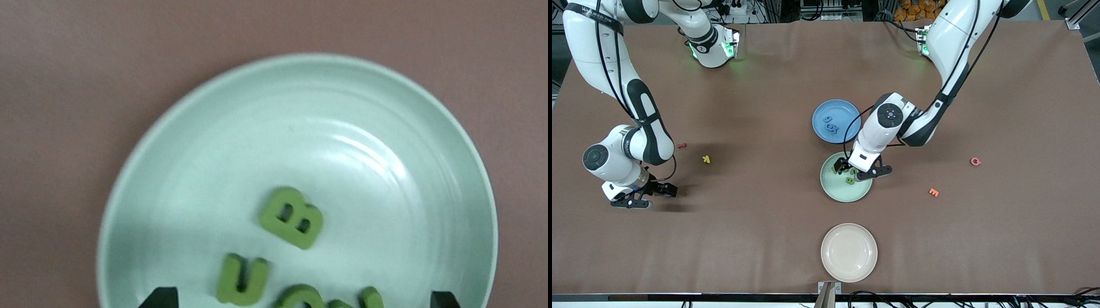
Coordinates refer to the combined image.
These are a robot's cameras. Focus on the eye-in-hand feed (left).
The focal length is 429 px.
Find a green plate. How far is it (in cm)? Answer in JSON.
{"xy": [296, 133], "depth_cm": 22.1}
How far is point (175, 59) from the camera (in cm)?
20.9
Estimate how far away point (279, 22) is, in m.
0.22
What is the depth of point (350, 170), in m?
0.23
